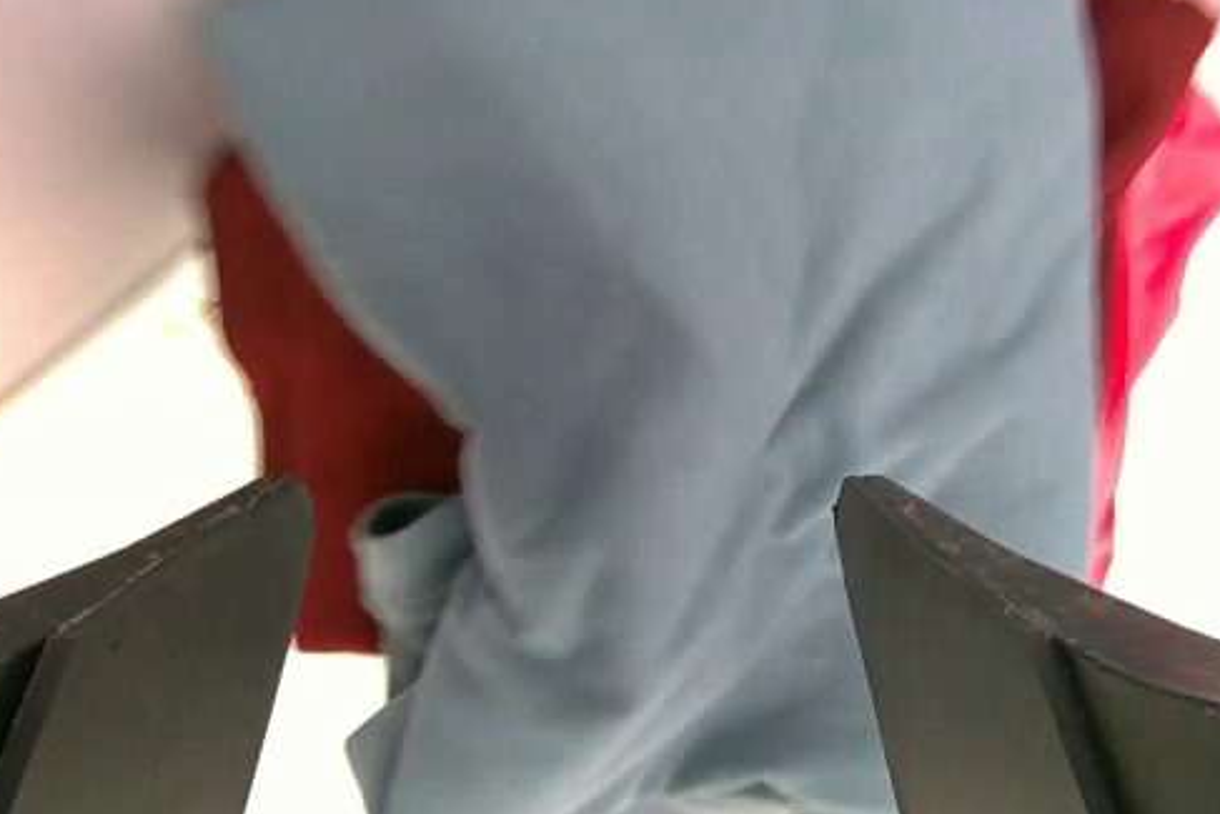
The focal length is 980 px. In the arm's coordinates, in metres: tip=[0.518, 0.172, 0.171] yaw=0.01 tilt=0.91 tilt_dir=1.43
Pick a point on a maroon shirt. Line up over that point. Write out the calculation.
Maroon shirt: at (316, 429)
Spot straight below the gripper: (545, 481)
Error right in the picture ≈ -0.049 m
Error up in the picture ≈ 0.008 m
Picture right, in the arm's axes = (cos(yaw), sin(yaw)) = (cos(0.01), sin(0.01)) = (1.000, 0.010)
Picture up, in the arm's axes = (-sin(yaw), cos(yaw)) = (-0.010, 1.000)
Move = error right * picture right + error up * picture up = -0.049 * (1.000, 0.010) + 0.008 * (-0.010, 1.000) = (-0.049, 0.008) m
Target = tip + move = (0.518, 0.172) + (-0.049, 0.008) = (0.469, 0.180) m
Length of the move = sqrt((-0.049)^2 + 0.008^2) = 0.050 m
Lined up before the move (within 0.02 m)? 0.050 >= 0.02, so no
